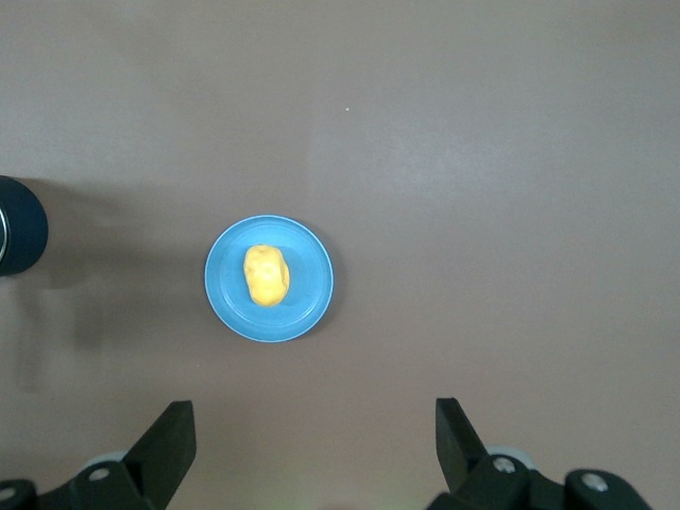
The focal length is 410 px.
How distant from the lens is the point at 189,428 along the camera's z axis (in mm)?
145

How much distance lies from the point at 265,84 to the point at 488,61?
13.08 inches

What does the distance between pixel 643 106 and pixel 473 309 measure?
15.33 inches

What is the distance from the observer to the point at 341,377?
67.2 centimetres

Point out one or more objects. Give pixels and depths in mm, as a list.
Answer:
- plate (309,298): 647 mm
- pot (16,225): 575 mm
- potato (265,273): 593 mm

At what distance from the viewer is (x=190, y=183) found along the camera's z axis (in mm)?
639

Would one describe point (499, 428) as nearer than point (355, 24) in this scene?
No

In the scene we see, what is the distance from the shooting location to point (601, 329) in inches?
25.45

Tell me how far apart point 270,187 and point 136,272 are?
0.850 feet

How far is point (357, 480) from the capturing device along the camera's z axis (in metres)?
0.696

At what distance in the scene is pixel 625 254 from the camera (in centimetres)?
63.0

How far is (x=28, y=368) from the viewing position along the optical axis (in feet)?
2.259

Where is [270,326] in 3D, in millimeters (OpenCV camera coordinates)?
(-115, 111, 653)

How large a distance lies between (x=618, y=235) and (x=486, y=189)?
218 mm

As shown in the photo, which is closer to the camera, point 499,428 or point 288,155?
point 288,155

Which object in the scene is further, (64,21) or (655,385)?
(655,385)

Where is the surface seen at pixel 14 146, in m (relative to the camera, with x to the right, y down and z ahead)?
(-0.516, -0.174, 0.640)

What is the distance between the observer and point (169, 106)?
2.047 ft
